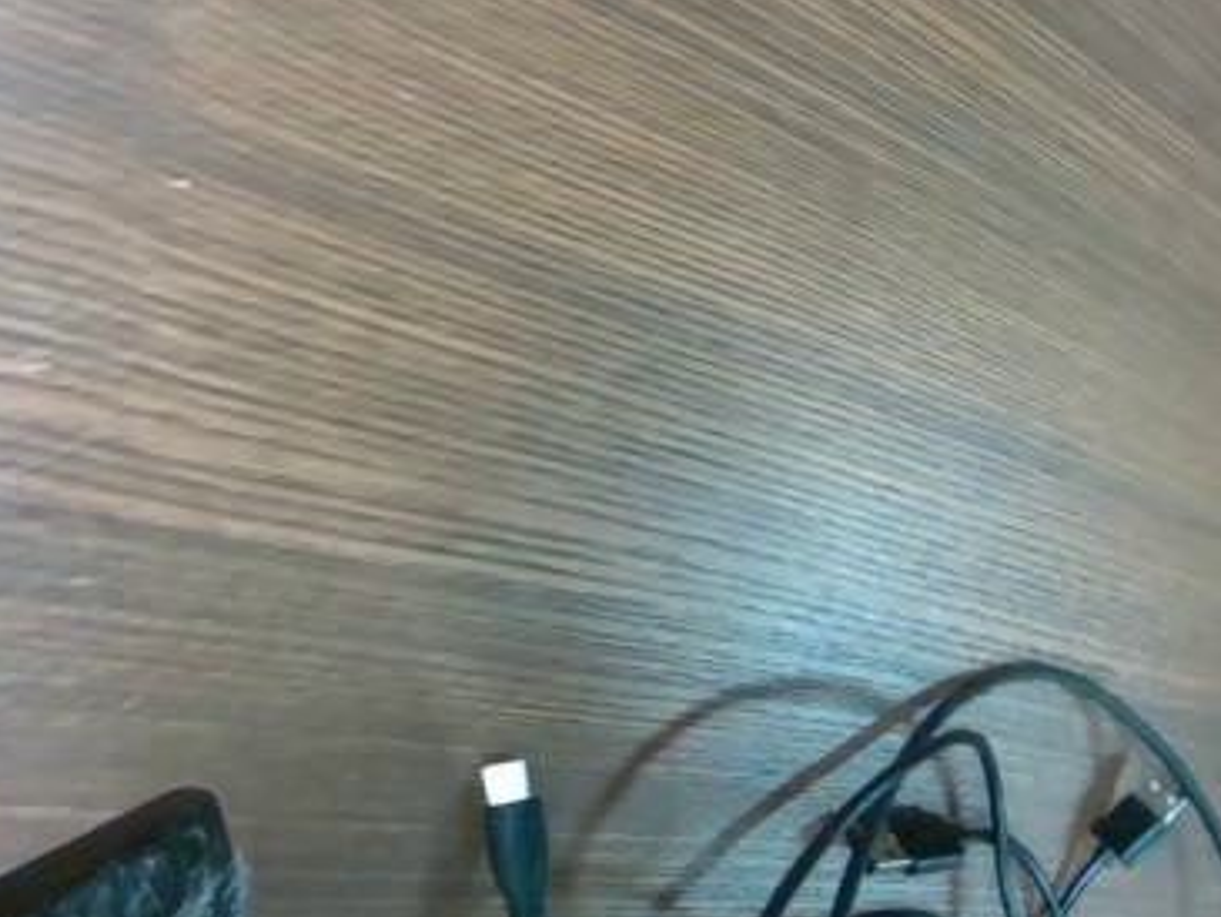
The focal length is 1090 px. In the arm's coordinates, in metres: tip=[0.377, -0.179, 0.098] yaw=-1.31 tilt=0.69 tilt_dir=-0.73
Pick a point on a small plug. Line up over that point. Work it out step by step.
Small plug: pixel (1135, 824)
Going straight down, the gripper lands at: (396, 614)
Offset right in the image: about 0.203 m
Offset up in the image: about -0.085 m
Image right, in the arm's axes = (cos(yaw), sin(yaw)) = (cos(-1.31), sin(-1.31)) = (0.258, -0.966)
Image up, in the arm's axes = (-sin(yaw), cos(yaw)) = (0.966, 0.258)
Move = offset right * image right + offset up * image up = 0.203 * (0.258, -0.966) + (-0.085) * (0.966, 0.258) = (-0.030, -0.218) m
Target = tip + move = (0.377, -0.179) + (-0.030, -0.218) = (0.347, -0.397) m
Length of the move = sqrt((-0.030)^2 + (-0.218)^2) = 0.220 m
Already lined up (within 0.02 m)? 0.220 >= 0.02, so no
